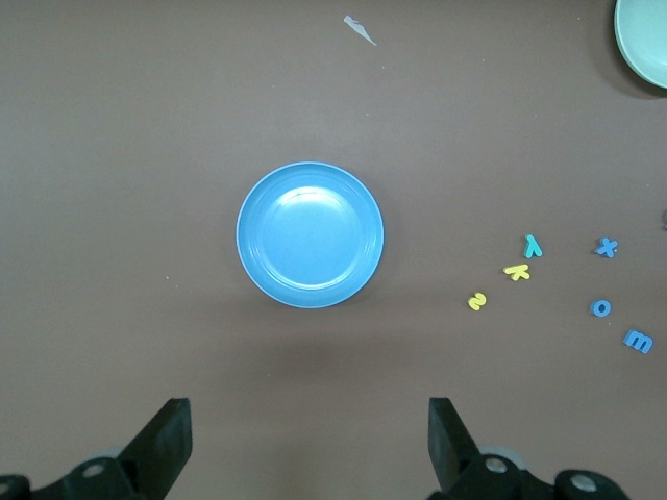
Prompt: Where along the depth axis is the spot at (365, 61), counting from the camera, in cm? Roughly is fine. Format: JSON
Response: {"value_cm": 54}

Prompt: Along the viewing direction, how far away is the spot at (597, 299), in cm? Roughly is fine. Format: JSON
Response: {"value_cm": 58}

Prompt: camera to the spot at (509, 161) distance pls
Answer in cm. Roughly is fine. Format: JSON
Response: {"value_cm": 56}

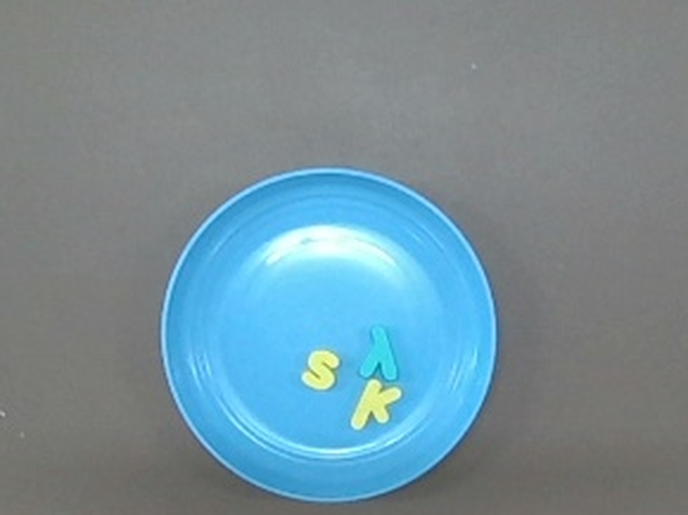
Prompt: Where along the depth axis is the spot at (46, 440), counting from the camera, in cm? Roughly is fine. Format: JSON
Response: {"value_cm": 57}

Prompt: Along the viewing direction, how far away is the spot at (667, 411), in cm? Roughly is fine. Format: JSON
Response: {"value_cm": 56}

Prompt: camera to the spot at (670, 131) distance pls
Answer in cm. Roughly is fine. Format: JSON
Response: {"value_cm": 56}

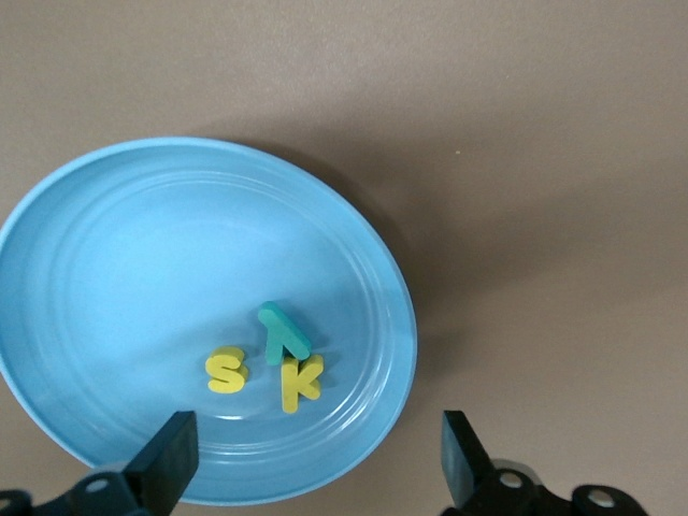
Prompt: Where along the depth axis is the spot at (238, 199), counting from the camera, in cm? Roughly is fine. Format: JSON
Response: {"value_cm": 19}

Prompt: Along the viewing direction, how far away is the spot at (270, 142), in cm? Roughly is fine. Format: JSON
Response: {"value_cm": 19}

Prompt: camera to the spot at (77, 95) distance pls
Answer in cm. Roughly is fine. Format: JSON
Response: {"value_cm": 18}

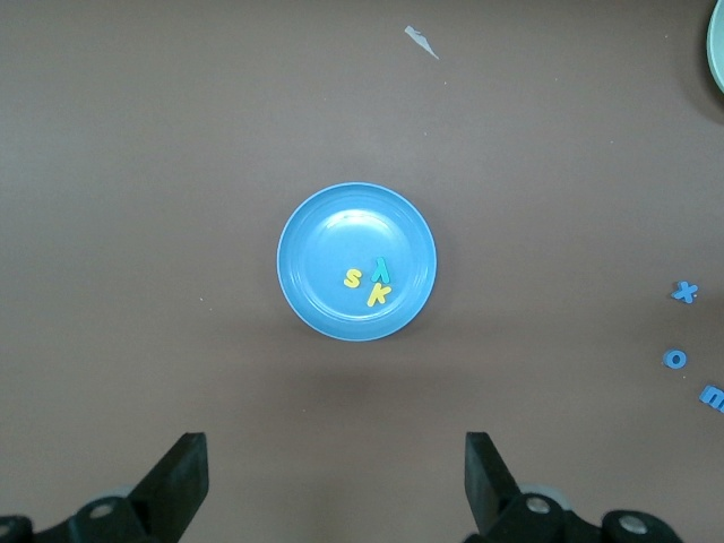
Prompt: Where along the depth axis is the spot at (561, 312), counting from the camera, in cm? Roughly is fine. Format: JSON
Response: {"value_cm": 57}

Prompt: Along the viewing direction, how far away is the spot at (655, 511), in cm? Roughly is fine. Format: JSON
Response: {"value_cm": 59}

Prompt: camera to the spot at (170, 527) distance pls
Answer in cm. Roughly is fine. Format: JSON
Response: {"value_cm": 12}

